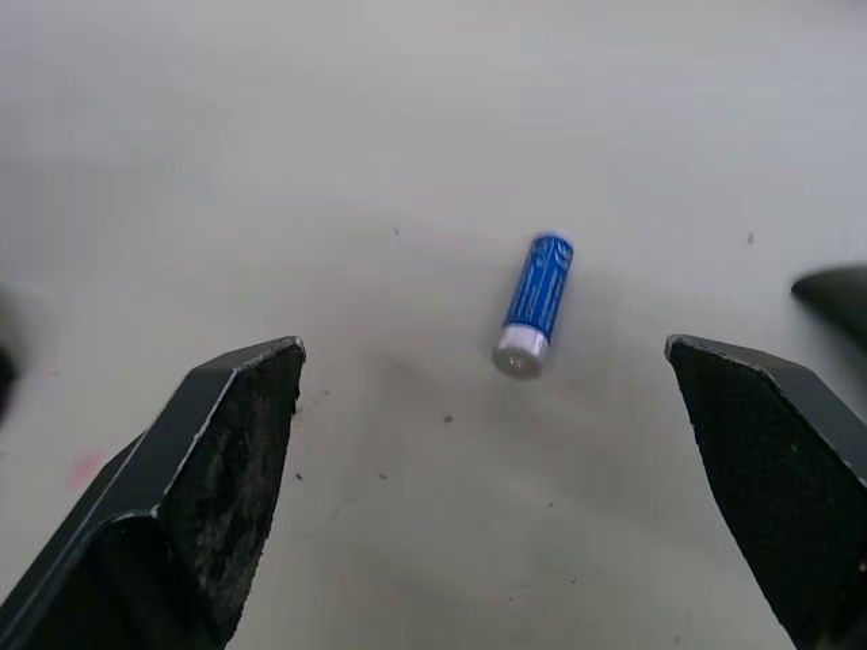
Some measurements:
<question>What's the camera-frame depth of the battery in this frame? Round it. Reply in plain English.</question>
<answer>15 centimeters or so.</answer>
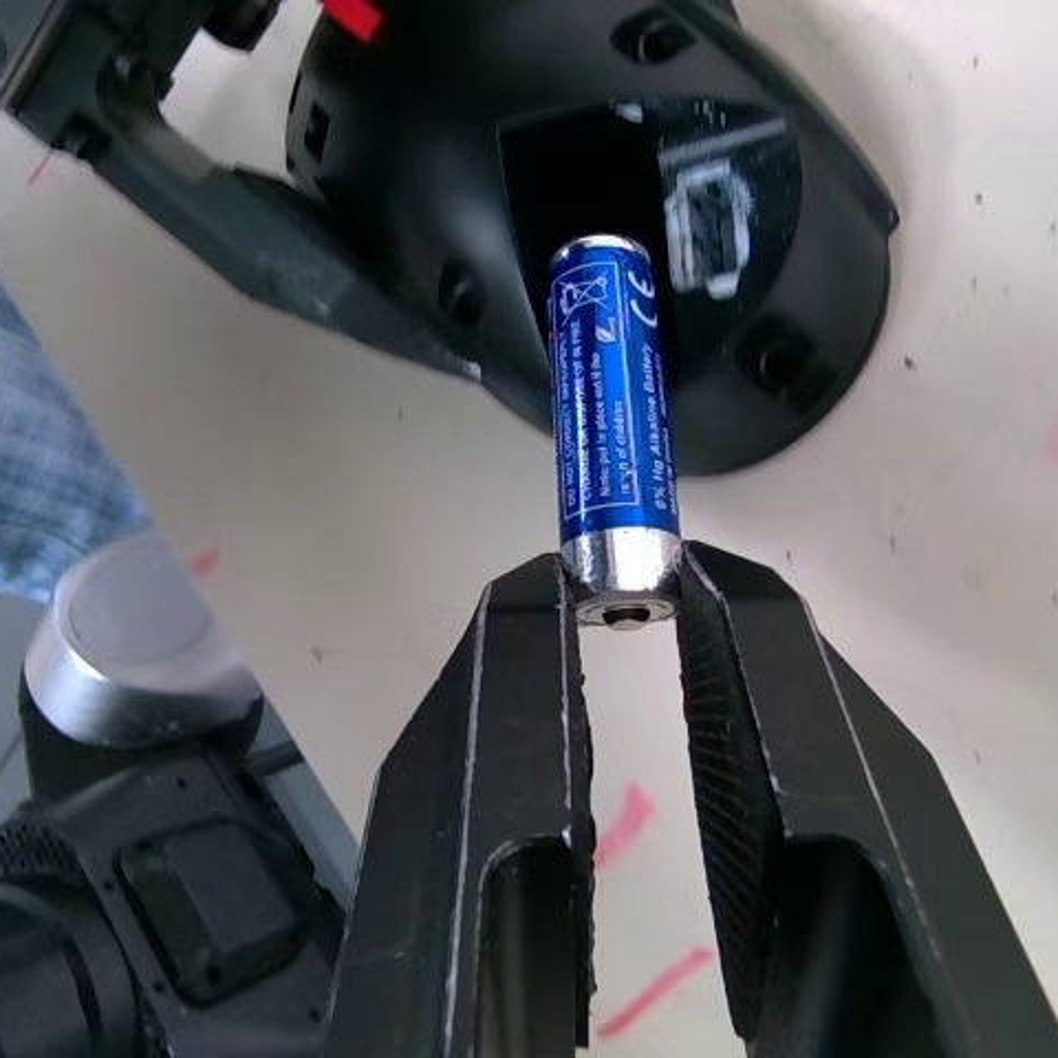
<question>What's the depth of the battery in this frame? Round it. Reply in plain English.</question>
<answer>10 centimeters or so.</answer>
